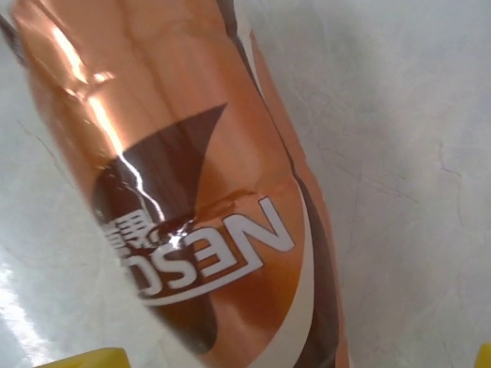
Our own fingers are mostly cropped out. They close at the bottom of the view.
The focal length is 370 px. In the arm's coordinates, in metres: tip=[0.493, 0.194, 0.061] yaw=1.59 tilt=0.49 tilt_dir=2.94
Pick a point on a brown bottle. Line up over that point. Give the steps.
Brown bottle: at (159, 102)
Going straight down, the gripper lands at: (301, 365)
Gap right in the picture ≈ -0.029 m
Gap up in the picture ≈ 0.058 m
Picture right, in the arm's axes = (cos(yaw), sin(yaw)) = (cos(1.59), sin(1.59)) = (-0.019, 1.000)
Picture up, in the arm's axes = (-sin(yaw), cos(yaw)) = (-1.000, -0.019)
Move = gap right × picture right + gap up × picture up = -0.029 × (-0.019, 1.000) + 0.058 × (-1.000, -0.019) = (-0.057, -0.030) m
Goal = tip + move = (0.493, 0.194) + (-0.057, -0.030) = (0.436, 0.164) m
Length of the move = √((-0.057)² + (-0.030)²) = 0.064 m
Lined up before the move (within 0.02 m)? 0.064 ≥ 0.02, so no
